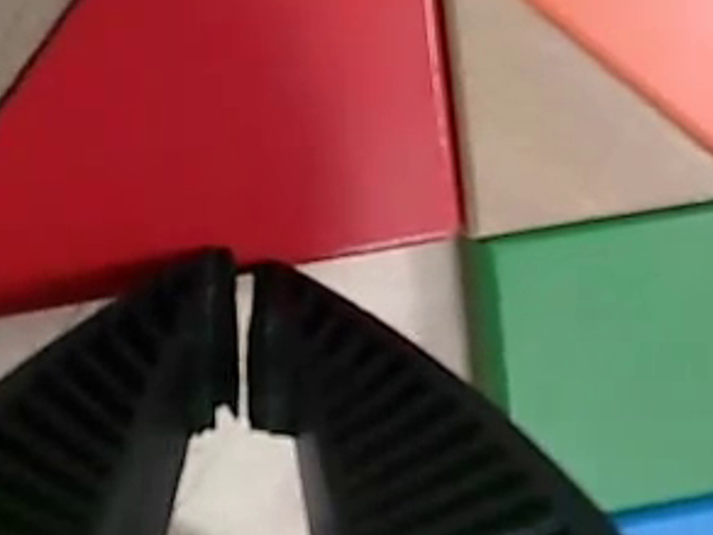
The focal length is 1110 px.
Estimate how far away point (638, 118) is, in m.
0.12
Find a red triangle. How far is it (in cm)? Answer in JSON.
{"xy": [216, 74], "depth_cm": 11.9}
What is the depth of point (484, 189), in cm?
12.4
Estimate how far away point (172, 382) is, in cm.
10.5
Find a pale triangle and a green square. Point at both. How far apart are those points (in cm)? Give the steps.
Pale triangle: at (555, 123), depth ≈ 12.4 cm
Green square: at (628, 343), depth ≈ 12.8 cm
Difference in the image plane ≈ 2.7 cm
Depth difference = 12.8 - 12.4 = 0.4 cm
Distance = sqrt(difference in the image plane^2 + depth difference^2) = sqrt(2.7^2 + 0.4^2) = 2.7 cm
